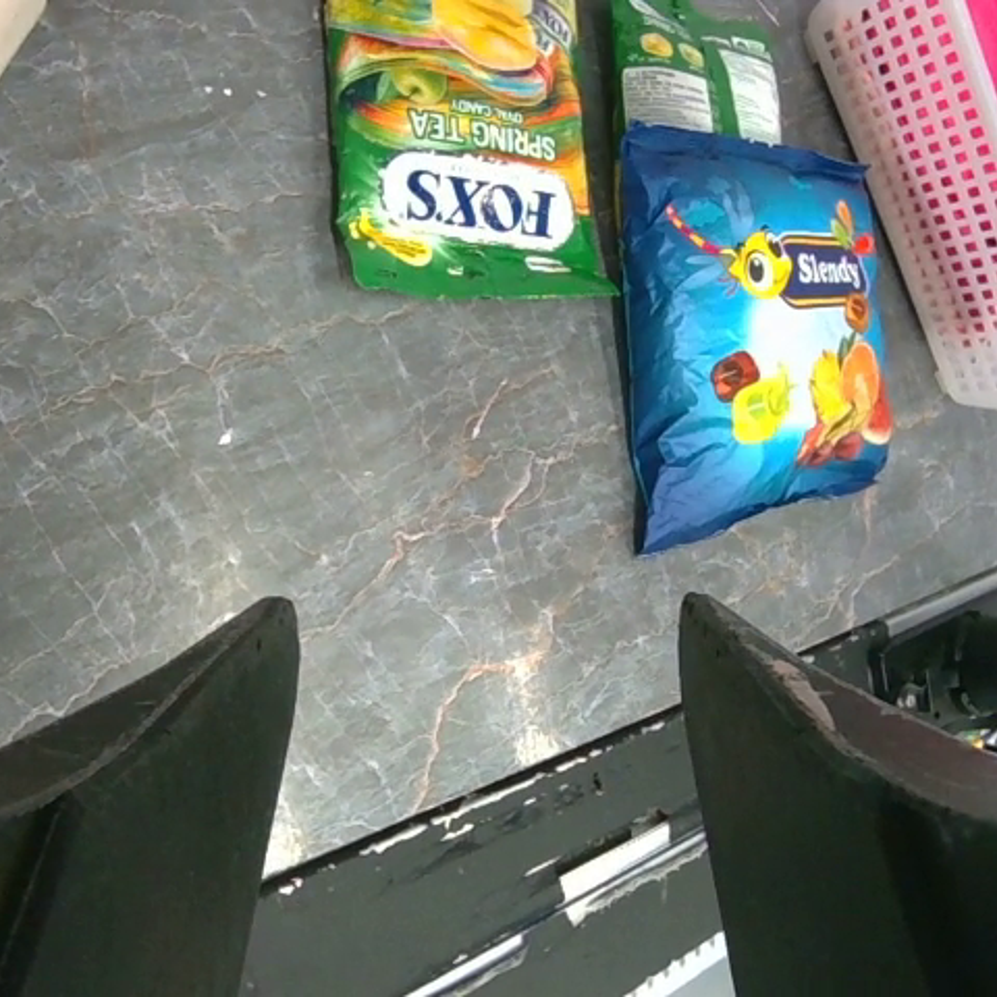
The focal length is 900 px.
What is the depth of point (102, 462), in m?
0.303
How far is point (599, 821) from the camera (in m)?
0.415
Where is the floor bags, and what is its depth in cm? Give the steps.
Location: (755, 312)
Edge pixels: (742, 139), (766, 510)
Size in the image = √((766 - 742)² + (510 - 139)²) = 372 px
True size ≈ 18.8 cm
Distance = focal length × true size / size in the image = 900 × 18.8 / 372 = 45.5 cm
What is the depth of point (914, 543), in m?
0.585
